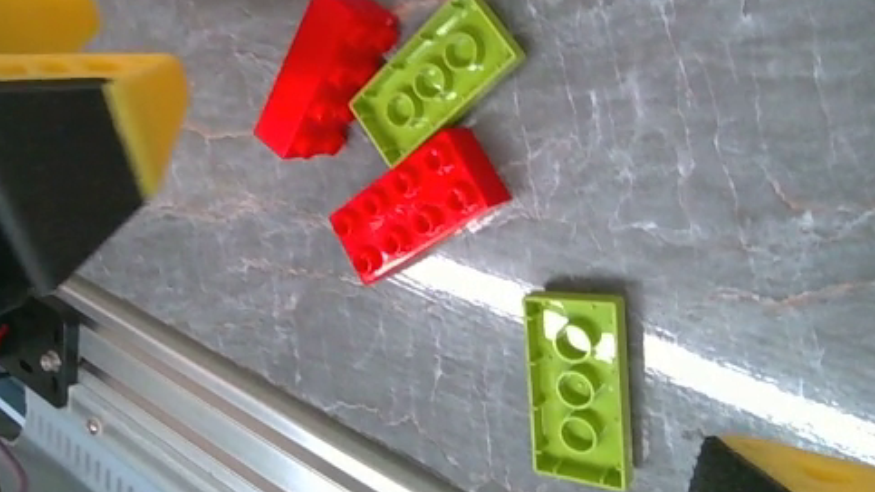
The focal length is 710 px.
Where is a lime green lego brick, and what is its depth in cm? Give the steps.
Position in the image: (575, 333)
Endpoints: (573, 293), (583, 483)
Size in the image = sqrt((583 - 573)^2 + (483 - 293)^2) = 190 px
Actual size: about 6.6 cm
Depth = focal length * actual size / size in the image = 710 * 6.6 / 190 = 24.7 cm
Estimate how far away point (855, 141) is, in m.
0.19
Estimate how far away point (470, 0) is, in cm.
23.8
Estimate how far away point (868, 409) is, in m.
0.20
